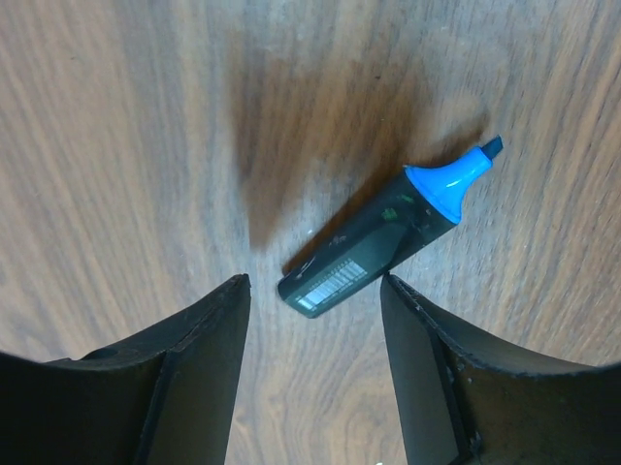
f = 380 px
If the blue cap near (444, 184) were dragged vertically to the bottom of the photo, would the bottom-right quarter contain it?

yes

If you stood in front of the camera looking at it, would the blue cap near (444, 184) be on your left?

yes

